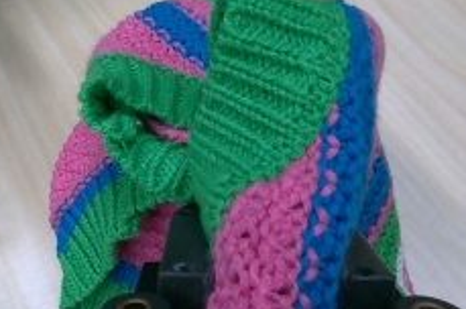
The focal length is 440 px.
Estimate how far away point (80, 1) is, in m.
0.295
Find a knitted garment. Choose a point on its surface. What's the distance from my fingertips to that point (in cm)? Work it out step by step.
Where the fingertips would meet: at (248, 230), depth ≈ 11.2 cm
Knitted garment: at (226, 96), depth ≈ 8.6 cm
Forward = object depth - fingertip depth = 8.6 - 11.2 = -2.6 cm
Right of the fingertips ≈ -0.6 cm
Down from the fingertips ≈ -2.8 cm
Distance = sqrt(forward^2 + right^2 + down^2) = sqrt((-2.6)^2 + (-0.6)^2 + (-2.8)^2) = 3.9 cm
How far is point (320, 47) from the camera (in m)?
0.080
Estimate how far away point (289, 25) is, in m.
0.082
